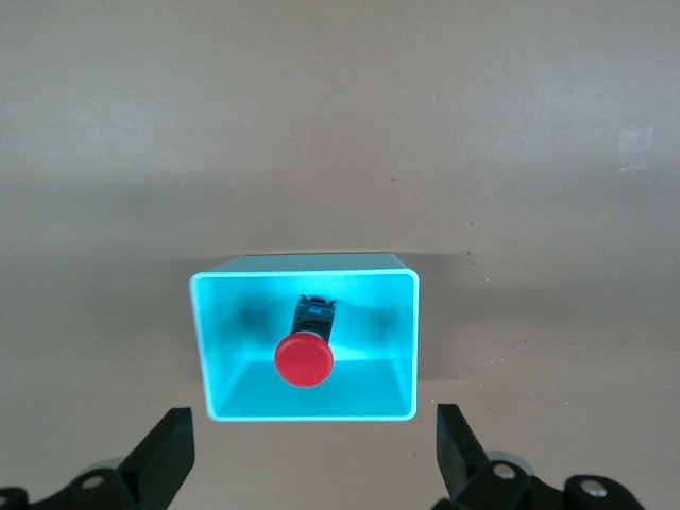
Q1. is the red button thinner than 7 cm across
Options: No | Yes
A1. Yes

